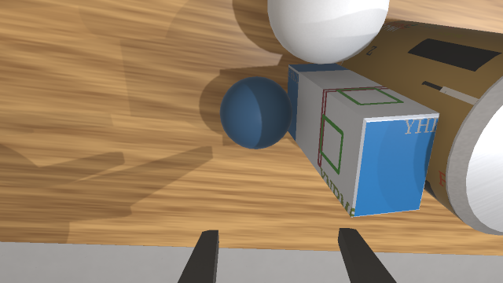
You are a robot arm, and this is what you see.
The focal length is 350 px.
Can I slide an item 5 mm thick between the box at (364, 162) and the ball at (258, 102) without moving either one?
No.
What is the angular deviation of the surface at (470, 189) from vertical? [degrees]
89 deg.
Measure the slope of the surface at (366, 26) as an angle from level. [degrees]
26 deg.
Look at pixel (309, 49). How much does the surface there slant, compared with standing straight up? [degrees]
37 deg.
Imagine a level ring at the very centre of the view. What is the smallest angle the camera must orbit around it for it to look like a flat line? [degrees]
65 deg.
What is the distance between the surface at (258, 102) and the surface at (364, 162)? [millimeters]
67 mm.
